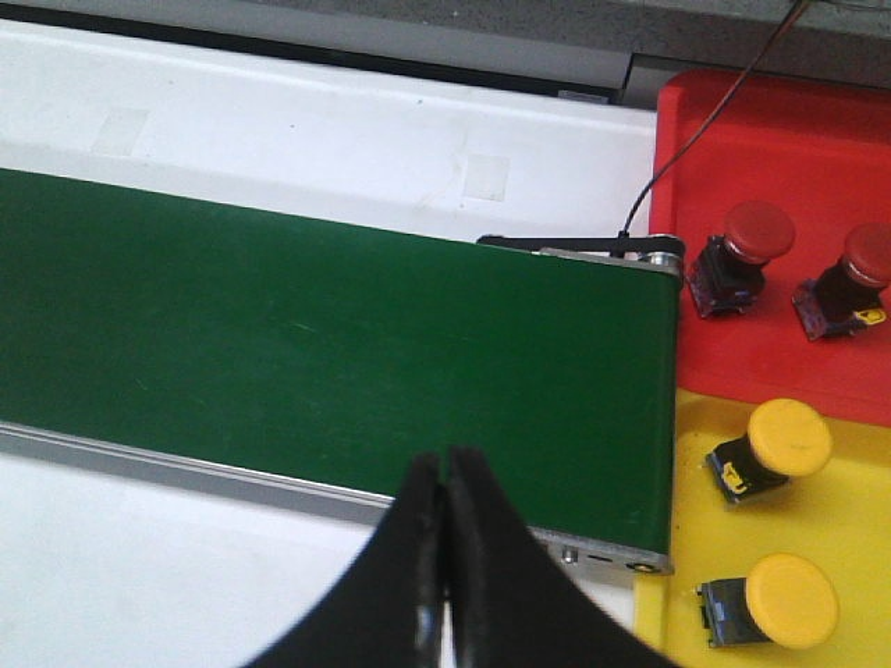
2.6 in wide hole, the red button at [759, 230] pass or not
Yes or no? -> yes
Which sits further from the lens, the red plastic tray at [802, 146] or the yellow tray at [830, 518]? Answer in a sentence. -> Between the yellow tray at [830, 518] and the red plastic tray at [802, 146], the greater distance from the camera belongs to the red plastic tray.
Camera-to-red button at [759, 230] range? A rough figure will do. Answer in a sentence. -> Measured from the camera, the red button at [759, 230] is 15 in away.
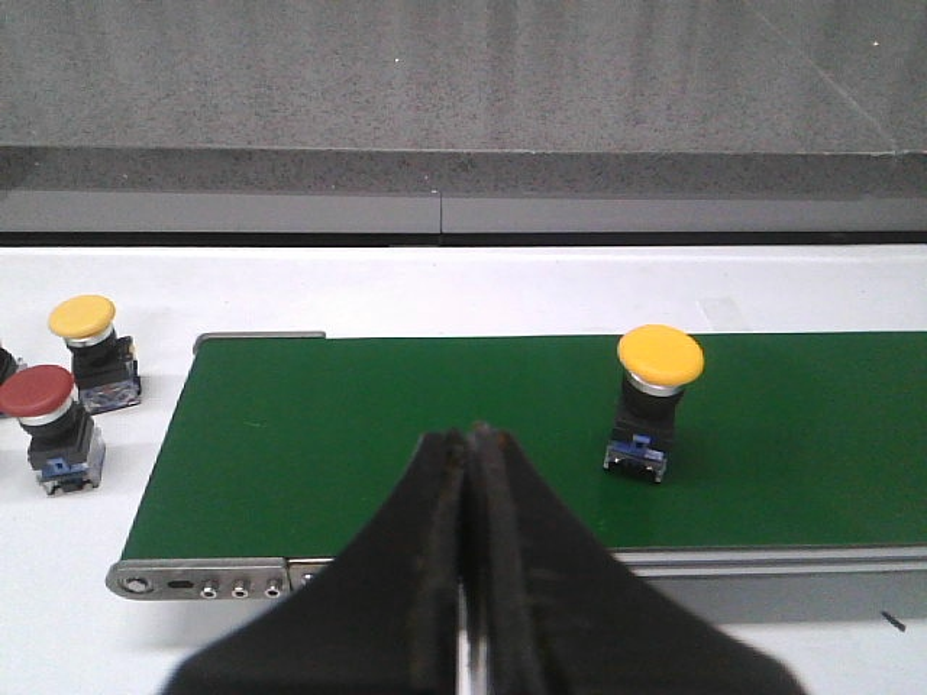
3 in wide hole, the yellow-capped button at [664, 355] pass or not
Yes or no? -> yes
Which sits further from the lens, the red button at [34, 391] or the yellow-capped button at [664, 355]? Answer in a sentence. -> Between the yellow-capped button at [664, 355] and the red button at [34, 391], the greater distance from the camera belongs to the red button.
